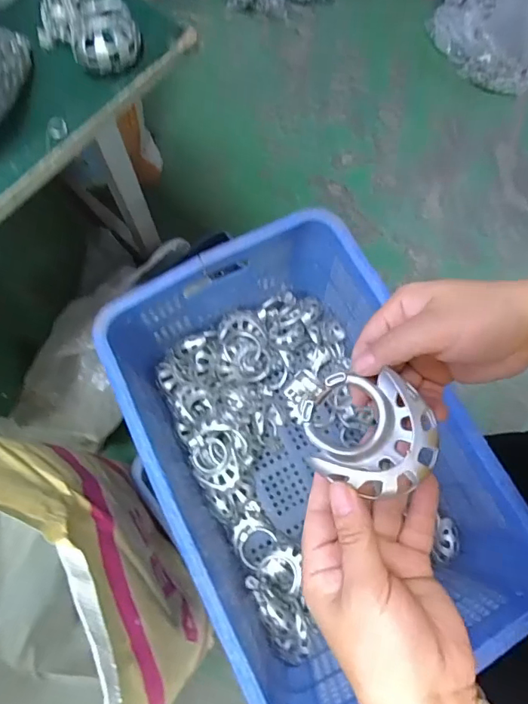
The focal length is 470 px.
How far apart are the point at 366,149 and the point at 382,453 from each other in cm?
116.4

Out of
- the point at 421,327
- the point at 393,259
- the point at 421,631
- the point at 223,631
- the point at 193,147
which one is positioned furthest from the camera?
the point at 193,147

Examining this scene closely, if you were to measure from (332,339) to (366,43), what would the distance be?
1036 mm

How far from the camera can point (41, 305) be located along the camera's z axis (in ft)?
3.78

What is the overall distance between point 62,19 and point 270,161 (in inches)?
37.61

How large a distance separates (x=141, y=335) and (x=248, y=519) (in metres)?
0.33

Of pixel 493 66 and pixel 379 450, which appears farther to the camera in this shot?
pixel 493 66

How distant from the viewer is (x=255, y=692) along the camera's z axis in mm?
469

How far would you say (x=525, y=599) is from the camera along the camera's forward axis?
0.51m

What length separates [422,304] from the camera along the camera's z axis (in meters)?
0.28

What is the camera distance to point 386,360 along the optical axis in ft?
0.92

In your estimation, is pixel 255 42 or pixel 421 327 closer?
pixel 421 327

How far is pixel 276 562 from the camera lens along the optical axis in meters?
0.73

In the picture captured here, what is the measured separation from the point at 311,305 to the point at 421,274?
49.2 centimetres

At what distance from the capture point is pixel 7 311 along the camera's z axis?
3.715ft

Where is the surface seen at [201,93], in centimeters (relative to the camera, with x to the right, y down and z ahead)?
(-17.3, -71.7, 129.3)

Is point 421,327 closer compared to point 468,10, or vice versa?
point 421,327

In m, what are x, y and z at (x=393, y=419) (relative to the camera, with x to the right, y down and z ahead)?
(0.077, 0.040, 0.284)

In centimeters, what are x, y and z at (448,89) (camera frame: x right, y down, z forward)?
(49.2, -70.2, 126.2)

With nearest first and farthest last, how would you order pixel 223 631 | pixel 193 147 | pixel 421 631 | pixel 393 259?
pixel 421 631 → pixel 223 631 → pixel 393 259 → pixel 193 147

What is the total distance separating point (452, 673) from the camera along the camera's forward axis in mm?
223

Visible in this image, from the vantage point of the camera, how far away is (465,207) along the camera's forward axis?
1203 mm

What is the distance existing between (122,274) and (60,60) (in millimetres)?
521
